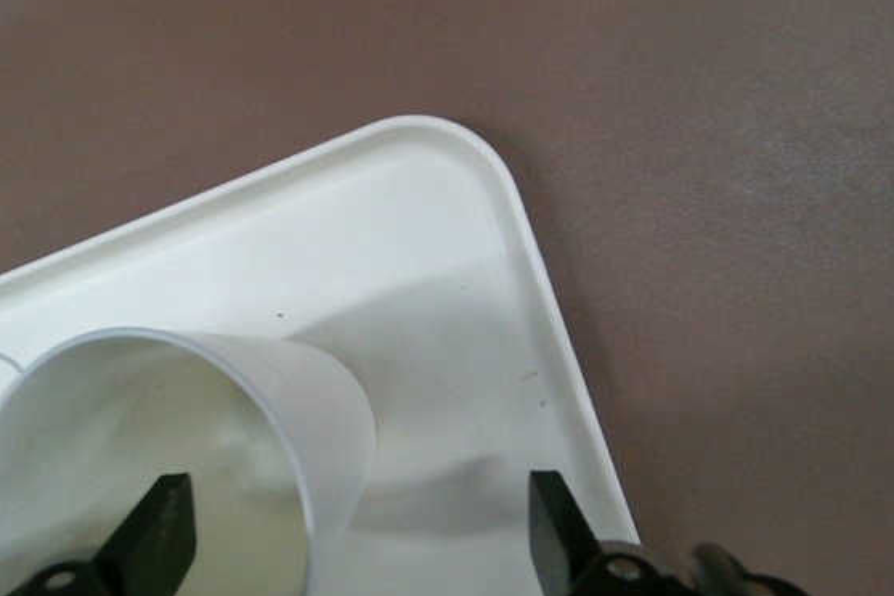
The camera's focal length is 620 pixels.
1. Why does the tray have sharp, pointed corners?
It doesn't; the tray corner in view is rounded.
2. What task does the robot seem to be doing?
Possibly grasping a cup-like container
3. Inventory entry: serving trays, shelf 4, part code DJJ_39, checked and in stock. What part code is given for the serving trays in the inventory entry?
The part code given for the serving trays is DJJ_39.
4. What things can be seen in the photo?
A white cup-like container, a white tray, a brown surface and two dark gripper fingers are in view.
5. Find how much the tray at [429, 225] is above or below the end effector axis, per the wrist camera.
6.6cm up
